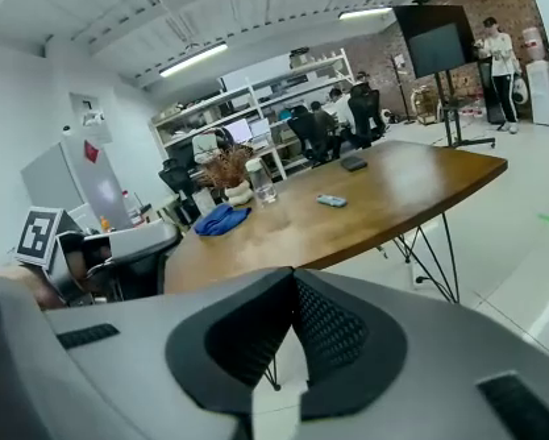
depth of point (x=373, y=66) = 3220 millimeters.
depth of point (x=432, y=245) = 1009 millimeters.
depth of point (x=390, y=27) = 2450 millimeters.
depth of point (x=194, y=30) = 2015 millimeters.
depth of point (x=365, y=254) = 1267 millimeters.
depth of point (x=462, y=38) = 837 millimeters.
